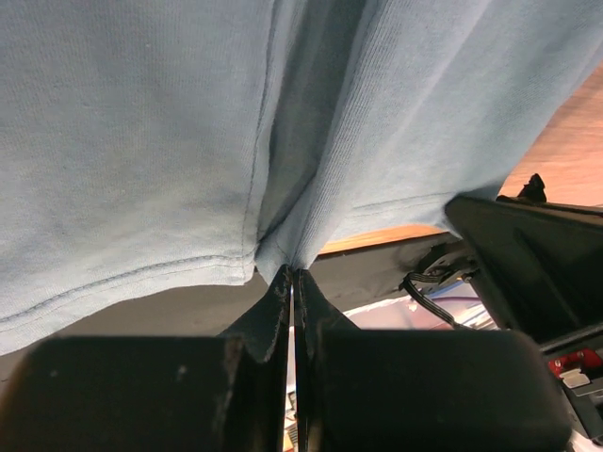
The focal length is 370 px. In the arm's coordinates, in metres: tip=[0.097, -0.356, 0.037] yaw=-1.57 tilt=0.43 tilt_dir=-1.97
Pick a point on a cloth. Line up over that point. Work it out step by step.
Cloth: pixel (191, 141)
Spot straight below the gripper: (283, 249)
Offset right in the image ≈ -0.021 m
Offset up in the image ≈ 0.061 m
Image right, in the arm's axes = (cos(yaw), sin(yaw)) = (cos(-1.57), sin(-1.57)) = (0.001, -1.000)
Image up, in the arm's axes = (-sin(yaw), cos(yaw)) = (1.000, 0.001)
Move = offset right × image right + offset up × image up = -0.021 × (0.001, -1.000) + 0.061 × (1.000, 0.001) = (0.061, 0.021) m
Goal = tip + move = (0.097, -0.356) + (0.061, 0.021) = (0.158, -0.335) m
Distance to move = √(0.061² + 0.021²) = 0.065 m
Lined up already (within 0.02 m)? 0.065 ≥ 0.02, so no
